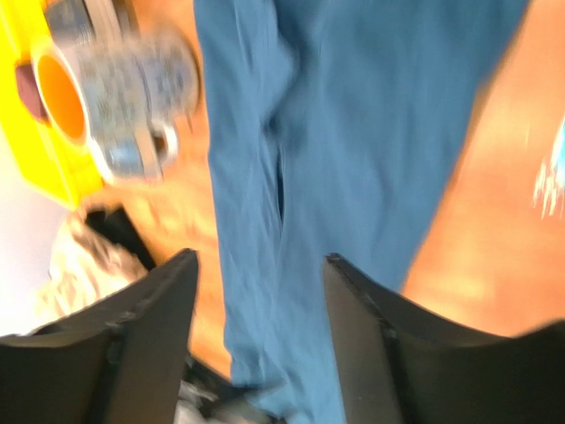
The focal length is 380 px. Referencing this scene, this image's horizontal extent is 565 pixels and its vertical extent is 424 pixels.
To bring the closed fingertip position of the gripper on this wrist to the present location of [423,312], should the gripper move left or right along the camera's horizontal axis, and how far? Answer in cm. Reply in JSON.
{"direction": "right", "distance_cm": 4.0}

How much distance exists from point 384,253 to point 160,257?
0.40 m

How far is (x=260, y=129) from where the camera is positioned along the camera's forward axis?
1.098ft

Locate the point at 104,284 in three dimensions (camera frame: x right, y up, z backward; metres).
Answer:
(-0.276, -0.112, -0.570)

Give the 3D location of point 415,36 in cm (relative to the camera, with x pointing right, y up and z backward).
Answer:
(7.8, 10.2, -22.5)

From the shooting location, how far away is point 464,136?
0.23 m

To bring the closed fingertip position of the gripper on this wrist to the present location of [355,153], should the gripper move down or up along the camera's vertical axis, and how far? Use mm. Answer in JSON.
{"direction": "up", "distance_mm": 60}

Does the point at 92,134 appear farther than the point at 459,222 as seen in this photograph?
Yes

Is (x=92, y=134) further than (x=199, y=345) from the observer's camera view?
No

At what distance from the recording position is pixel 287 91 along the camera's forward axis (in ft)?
0.99

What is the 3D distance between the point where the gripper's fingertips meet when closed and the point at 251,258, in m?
0.28

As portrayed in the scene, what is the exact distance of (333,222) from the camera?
0.33m

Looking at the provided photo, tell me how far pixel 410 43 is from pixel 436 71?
0.02m

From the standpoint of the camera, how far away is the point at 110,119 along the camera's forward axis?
0.31m

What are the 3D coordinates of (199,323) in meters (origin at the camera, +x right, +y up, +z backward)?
(-0.135, -0.180, -0.605)

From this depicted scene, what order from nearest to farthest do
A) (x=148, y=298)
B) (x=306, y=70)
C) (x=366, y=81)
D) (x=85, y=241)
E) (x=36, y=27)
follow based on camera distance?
(x=148, y=298) → (x=366, y=81) → (x=306, y=70) → (x=36, y=27) → (x=85, y=241)

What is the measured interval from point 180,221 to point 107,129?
210 millimetres

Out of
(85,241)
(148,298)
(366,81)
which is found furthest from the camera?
(85,241)

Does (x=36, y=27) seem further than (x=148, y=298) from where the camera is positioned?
Yes

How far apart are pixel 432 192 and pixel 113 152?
0.27 m

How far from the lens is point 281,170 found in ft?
1.12

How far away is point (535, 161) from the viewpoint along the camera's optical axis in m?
0.22

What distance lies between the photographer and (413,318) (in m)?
0.08

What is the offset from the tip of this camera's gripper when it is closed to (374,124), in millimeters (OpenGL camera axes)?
(72, 77, -116)

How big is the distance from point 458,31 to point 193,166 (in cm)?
30.1

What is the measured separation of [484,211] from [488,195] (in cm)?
1.1

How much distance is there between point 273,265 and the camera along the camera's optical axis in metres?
0.41
